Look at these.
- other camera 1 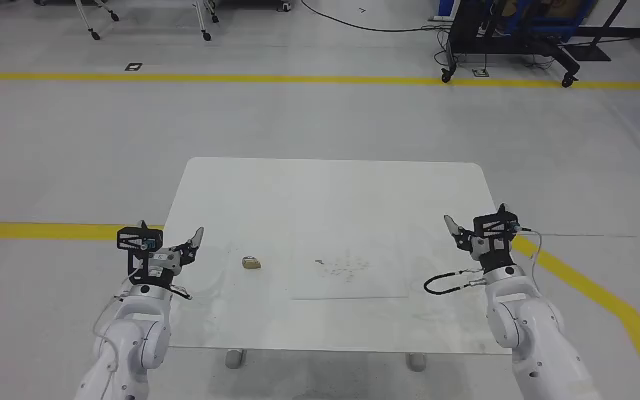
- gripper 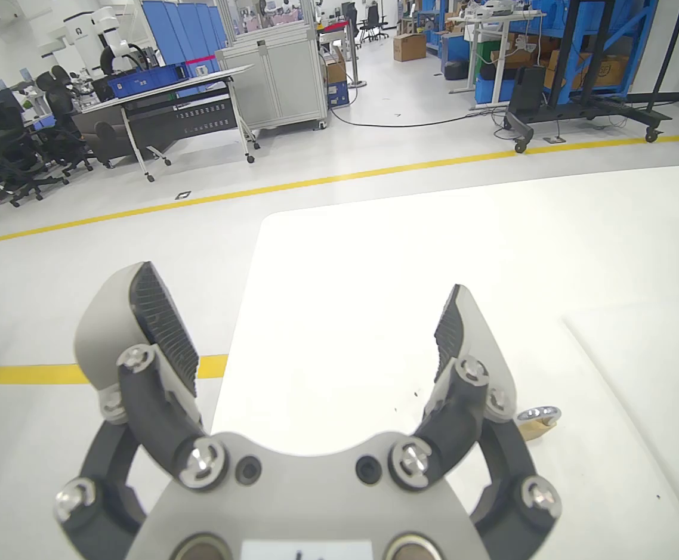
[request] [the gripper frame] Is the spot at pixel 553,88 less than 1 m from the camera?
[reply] No.
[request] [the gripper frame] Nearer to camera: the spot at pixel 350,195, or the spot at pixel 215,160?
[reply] The spot at pixel 350,195.
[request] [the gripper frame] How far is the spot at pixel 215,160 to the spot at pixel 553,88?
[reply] About 3.0 m.
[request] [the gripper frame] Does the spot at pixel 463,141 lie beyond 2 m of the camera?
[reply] Yes.
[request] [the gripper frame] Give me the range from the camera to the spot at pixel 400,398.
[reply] About 0.3 m.
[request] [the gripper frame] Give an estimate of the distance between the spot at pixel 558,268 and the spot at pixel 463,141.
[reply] About 2.4 m.
